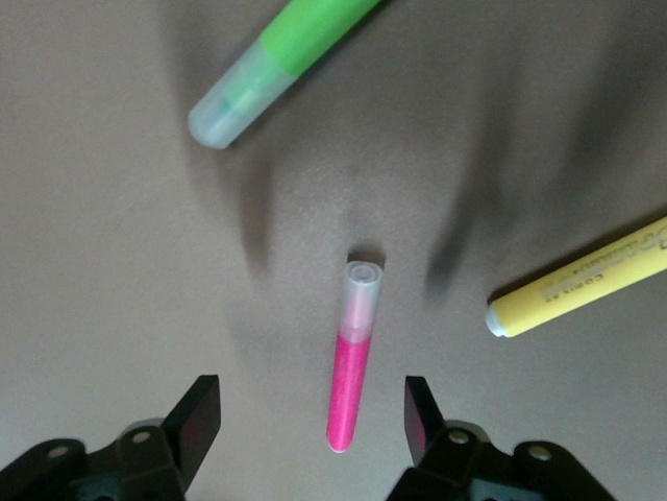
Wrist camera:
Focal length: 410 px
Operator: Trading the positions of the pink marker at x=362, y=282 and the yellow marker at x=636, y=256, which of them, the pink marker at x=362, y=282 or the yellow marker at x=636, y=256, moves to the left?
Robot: the yellow marker
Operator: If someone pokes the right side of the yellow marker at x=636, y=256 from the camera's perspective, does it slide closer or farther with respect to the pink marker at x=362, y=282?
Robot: closer
